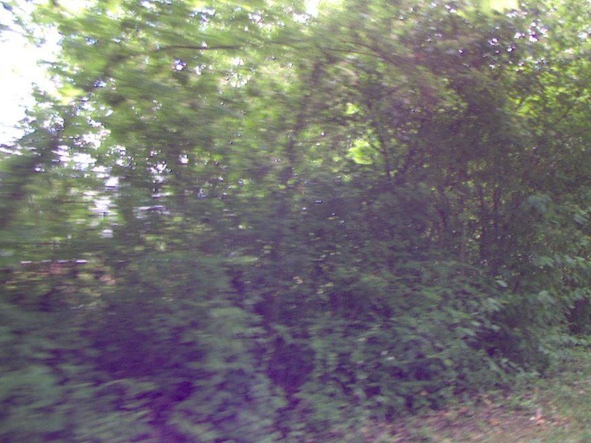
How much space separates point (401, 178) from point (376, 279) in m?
1.67

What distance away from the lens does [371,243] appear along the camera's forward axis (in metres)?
5.44

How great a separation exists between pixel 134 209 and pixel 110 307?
65 centimetres

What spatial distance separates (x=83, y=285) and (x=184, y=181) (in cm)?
106

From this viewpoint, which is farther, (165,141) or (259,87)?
(259,87)

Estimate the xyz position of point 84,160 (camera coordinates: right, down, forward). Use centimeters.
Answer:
(-144, -40, 446)

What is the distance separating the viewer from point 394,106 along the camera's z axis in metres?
5.73

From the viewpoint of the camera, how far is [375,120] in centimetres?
673

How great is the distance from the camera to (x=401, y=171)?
6.13 meters

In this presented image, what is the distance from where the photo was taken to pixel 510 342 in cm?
761

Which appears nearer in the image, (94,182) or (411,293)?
(94,182)

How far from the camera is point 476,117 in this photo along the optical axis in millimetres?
6281

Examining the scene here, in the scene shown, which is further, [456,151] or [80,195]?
[456,151]

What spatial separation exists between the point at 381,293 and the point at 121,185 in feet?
7.61

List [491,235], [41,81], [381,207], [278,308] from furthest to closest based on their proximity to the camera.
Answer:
1. [491,235]
2. [381,207]
3. [278,308]
4. [41,81]

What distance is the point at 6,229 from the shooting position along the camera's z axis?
3.09 meters

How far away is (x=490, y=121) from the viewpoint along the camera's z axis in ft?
19.1

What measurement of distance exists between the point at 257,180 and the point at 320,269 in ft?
2.98

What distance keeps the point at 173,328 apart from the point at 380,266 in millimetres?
1779

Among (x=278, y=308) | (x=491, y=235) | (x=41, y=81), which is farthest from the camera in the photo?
(x=491, y=235)

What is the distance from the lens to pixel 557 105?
6558 mm

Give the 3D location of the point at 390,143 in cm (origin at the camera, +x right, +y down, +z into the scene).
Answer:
(95, -76, 676)

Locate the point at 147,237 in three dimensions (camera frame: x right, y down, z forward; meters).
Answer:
(-0.97, 0.10, 4.26)
